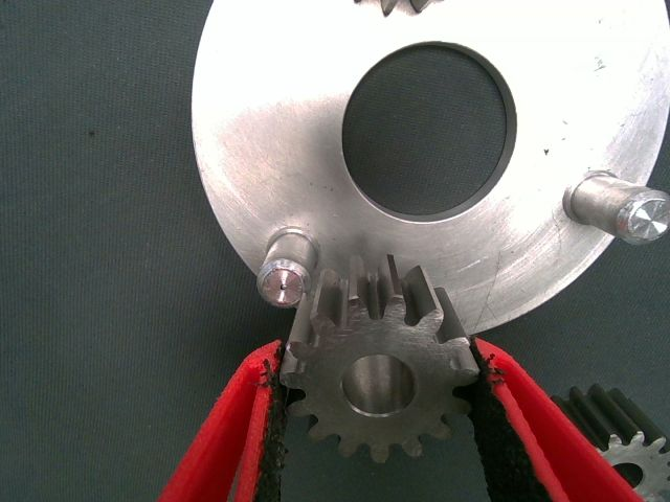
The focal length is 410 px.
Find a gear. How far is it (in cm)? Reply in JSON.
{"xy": [375, 316], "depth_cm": 7.8}
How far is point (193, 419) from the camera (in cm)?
16.3
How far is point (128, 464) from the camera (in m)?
0.171
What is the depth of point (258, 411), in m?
0.072
